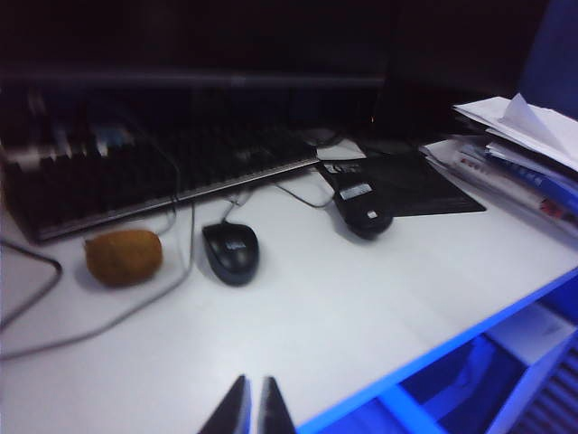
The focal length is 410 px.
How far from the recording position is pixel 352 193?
0.57 meters

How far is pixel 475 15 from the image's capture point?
769 millimetres

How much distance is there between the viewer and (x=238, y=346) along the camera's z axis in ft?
1.23

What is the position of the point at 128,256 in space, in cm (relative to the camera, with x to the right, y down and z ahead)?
(-16.2, 3.7, 39.8)

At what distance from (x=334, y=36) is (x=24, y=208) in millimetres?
516

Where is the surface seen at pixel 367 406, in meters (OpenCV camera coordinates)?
(0.061, 0.163, 0.358)

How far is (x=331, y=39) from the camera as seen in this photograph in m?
0.68

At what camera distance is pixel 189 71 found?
58.1 centimetres

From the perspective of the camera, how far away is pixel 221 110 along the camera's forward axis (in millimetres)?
703

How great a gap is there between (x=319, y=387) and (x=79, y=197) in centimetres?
34.6

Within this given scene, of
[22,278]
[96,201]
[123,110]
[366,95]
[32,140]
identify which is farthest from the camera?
[366,95]

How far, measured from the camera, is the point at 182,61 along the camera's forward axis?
1.867 ft

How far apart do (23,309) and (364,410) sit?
1.053 ft

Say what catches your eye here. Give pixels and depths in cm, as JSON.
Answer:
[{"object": "upside-down mouse", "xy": [363, 206], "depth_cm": 55.0}, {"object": "kiwi", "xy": [123, 258], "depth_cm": 39.6}]

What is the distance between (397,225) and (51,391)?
1.467 feet

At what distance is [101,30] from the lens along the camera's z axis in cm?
49.5

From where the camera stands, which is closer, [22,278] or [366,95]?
[22,278]

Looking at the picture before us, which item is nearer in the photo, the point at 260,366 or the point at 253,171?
the point at 260,366
